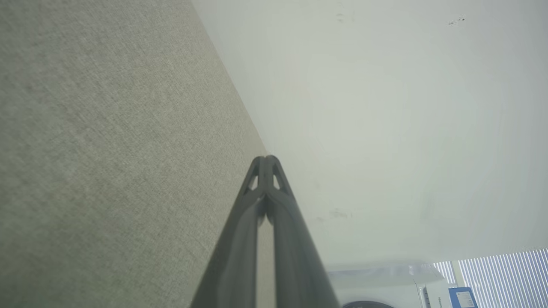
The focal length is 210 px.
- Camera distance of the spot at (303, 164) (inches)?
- Roughly 29.8 inches.
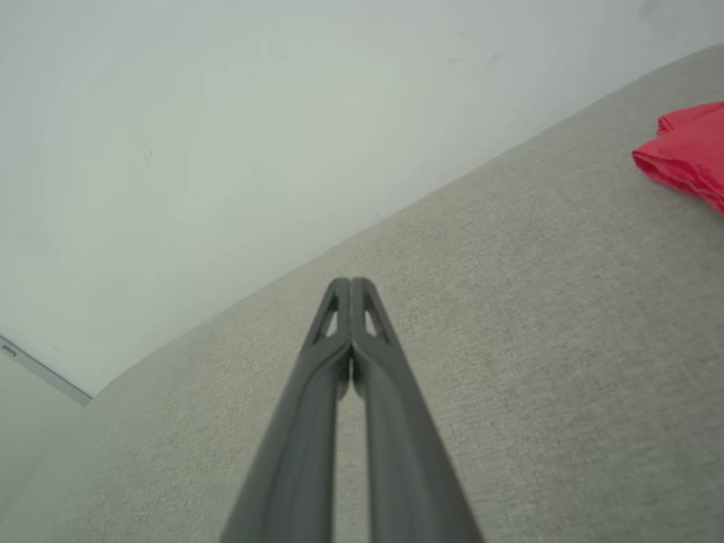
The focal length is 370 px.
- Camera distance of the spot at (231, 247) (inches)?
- Roughly 28.0 inches.
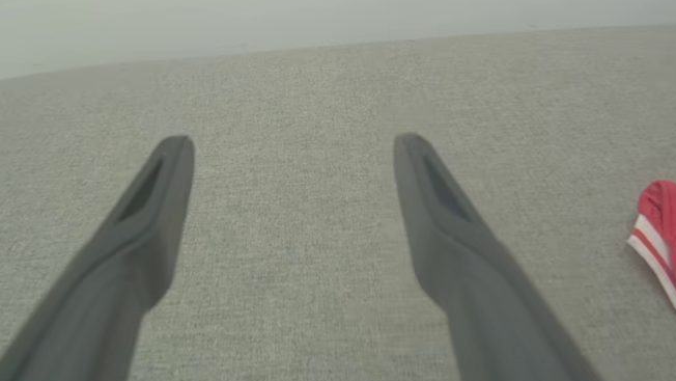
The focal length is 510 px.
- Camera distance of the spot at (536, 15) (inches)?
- Roughly 24.0 inches.
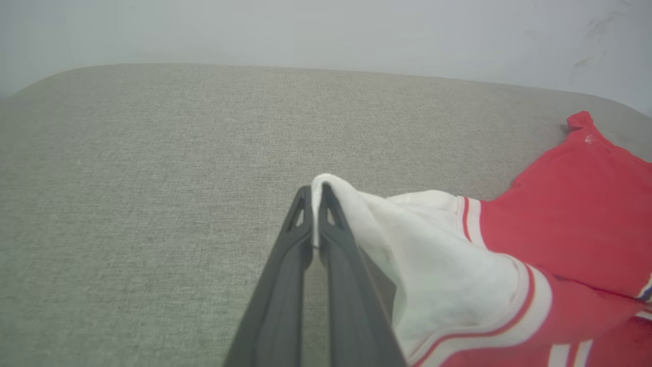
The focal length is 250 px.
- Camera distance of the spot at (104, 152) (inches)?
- Roughly 7.9 inches.
